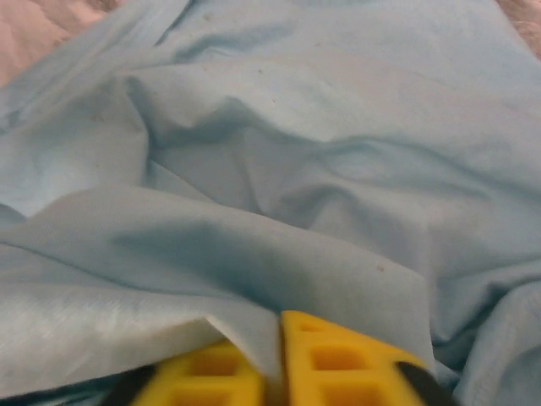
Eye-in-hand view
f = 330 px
40 cm: is pixel column 238, row 128 farther than that from the camera? Write 1 for yes and 0 for no.
=> 0
What's the camera depth reading for pixel column 485, row 46, in centimetres?
=> 20.8
I need to know if pixel column 72, row 57 is closer than 50 cm to the camera. Write 1 for yes and 0 for no.
=> 1
Say the depth of pixel column 199, row 331. Report lengths in centimetres.
=> 6.8
please estimate depth for pixel column 221, row 115
Report lengths in centimetres.
=> 20.0
Compute the depth of pixel column 50, row 93 in camera coordinates. Report lengths in centimetres.
=> 24.6
What's the range from the camera to pixel column 465, row 260, in centimetres?
=> 17.6
What's the as-the-crow-flies distance from pixel column 72, row 57 to pixel column 221, row 115, in centimetres?
=> 14.6
